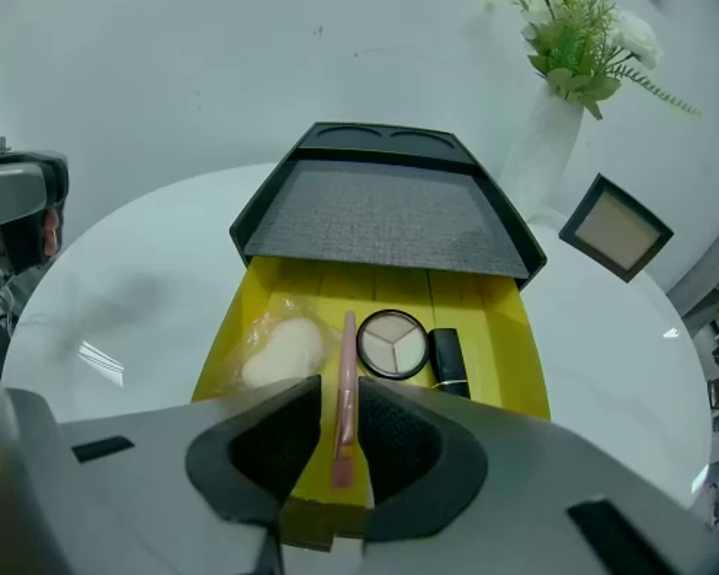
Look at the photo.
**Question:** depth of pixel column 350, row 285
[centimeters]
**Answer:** Depth: 18.8 centimeters.

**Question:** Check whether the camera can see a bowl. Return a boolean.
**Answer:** False

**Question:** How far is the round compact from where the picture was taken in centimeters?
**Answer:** 14.4 centimeters or so.

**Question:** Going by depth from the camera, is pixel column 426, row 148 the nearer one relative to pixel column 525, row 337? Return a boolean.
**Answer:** False

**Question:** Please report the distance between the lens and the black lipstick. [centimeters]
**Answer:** About 13.6 centimeters.

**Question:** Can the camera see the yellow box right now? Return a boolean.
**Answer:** True

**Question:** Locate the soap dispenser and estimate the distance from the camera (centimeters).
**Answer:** The camera can't see the soap dispenser from here.

